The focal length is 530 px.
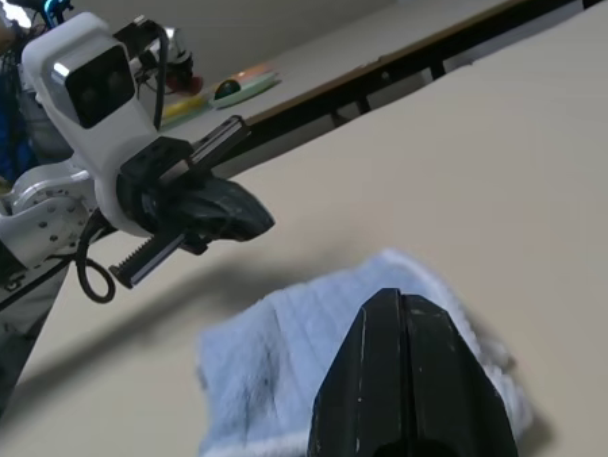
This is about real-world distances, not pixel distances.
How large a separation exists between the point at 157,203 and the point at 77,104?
7.0cm

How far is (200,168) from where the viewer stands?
0.347 meters

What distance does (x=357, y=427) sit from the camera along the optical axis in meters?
0.077

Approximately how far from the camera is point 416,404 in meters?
0.081

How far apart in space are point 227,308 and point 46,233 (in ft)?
0.452

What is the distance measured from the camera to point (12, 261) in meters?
0.375

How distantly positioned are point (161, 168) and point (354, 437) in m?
0.286

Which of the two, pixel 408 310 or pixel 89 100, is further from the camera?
pixel 89 100

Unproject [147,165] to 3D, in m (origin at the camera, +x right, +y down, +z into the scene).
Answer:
(-0.095, -0.038, 0.338)

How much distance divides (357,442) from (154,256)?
0.895 ft

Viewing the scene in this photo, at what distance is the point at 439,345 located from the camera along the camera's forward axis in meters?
0.094

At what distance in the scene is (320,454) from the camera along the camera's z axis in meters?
0.078

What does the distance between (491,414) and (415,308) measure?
0.030 meters

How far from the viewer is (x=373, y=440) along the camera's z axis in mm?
74

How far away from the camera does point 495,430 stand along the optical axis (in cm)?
7.7

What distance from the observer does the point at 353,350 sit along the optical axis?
0.316ft

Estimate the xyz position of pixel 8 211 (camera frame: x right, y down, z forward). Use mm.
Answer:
(-198, -11, 373)

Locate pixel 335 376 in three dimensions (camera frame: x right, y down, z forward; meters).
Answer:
(0.006, 0.026, 0.093)

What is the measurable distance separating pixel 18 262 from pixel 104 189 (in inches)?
3.44
